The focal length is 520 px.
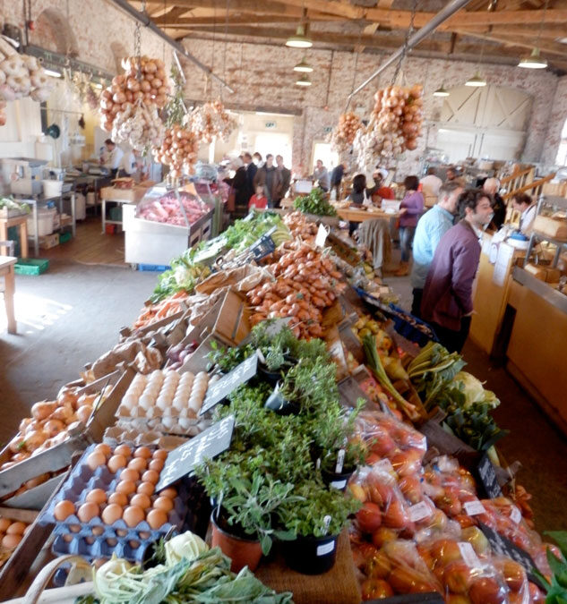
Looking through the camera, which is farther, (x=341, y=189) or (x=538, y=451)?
(x=341, y=189)

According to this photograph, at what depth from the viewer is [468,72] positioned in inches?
650

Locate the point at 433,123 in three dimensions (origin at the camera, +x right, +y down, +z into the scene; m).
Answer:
(4.86, -5.79, 16.73)

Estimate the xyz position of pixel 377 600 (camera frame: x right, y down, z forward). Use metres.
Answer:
(0.24, 0.76, 1.31)

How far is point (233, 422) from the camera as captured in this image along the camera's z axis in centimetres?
155

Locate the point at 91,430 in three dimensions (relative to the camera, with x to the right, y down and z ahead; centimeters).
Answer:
(-76, 51, 206)

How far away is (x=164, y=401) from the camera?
214 centimetres

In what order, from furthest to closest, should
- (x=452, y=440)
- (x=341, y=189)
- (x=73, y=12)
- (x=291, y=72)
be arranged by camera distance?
(x=291, y=72) → (x=341, y=189) → (x=73, y=12) → (x=452, y=440)

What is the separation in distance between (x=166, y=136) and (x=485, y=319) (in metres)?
5.24

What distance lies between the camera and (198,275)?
4738 millimetres

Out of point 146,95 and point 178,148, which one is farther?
point 178,148

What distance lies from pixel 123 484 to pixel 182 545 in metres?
0.46

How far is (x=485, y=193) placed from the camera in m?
4.35

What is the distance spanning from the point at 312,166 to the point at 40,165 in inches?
382

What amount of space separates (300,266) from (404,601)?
245 cm

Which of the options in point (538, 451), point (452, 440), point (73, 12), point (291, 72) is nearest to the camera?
point (452, 440)

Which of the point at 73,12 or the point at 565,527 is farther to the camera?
the point at 73,12

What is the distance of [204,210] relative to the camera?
916 cm

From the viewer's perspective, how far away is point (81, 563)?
134cm

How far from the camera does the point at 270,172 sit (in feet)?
42.5

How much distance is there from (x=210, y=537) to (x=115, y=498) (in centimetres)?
31

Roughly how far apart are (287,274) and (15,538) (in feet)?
7.13

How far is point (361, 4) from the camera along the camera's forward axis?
1027cm
